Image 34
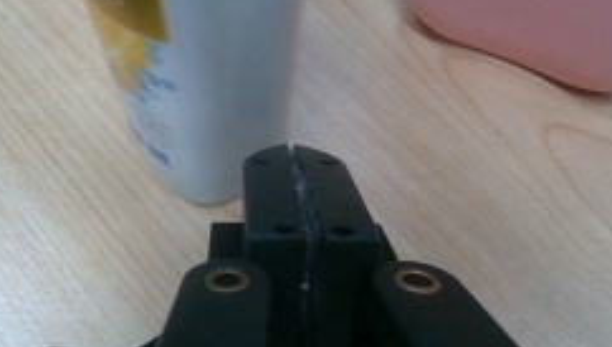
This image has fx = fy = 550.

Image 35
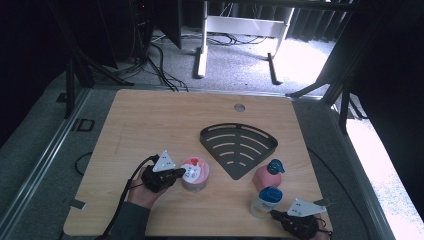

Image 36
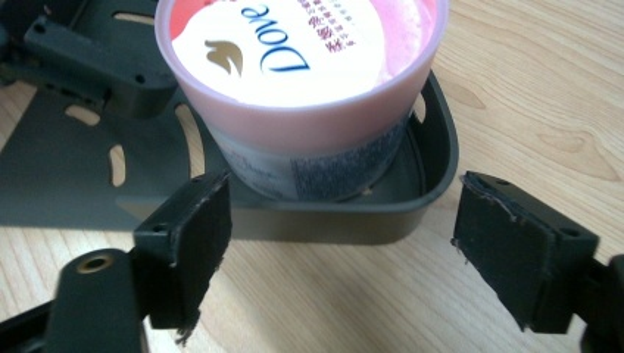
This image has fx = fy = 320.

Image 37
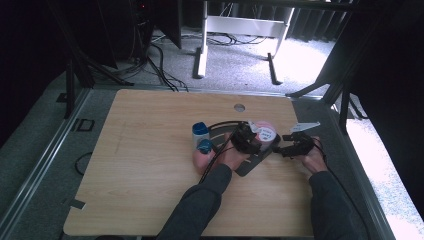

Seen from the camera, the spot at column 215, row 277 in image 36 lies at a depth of 136 mm.
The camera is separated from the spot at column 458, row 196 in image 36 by 147 mm.
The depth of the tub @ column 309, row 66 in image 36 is 91 mm.
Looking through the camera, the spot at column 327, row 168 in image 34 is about 94 mm away.
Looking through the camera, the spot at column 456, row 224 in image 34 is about 127 mm away.
